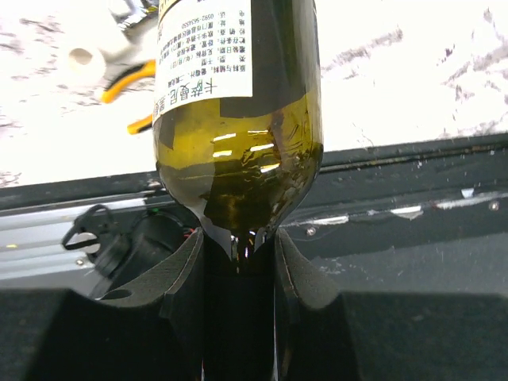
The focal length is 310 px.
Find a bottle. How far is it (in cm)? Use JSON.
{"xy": [239, 136], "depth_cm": 10.5}
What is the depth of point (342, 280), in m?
0.440
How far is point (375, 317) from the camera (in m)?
0.032
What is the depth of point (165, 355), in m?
0.062
